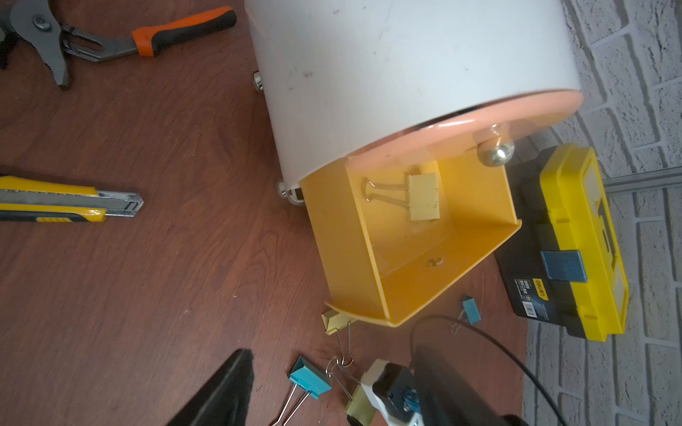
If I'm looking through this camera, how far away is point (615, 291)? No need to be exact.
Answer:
about 0.45 m
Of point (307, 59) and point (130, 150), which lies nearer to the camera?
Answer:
point (307, 59)
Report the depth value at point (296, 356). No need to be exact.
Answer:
about 0.30 m
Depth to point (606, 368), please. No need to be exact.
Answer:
about 0.53 m
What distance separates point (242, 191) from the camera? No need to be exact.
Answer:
about 0.28 m
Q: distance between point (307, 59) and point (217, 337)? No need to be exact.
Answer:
about 0.26 m
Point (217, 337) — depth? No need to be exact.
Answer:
about 0.25 m
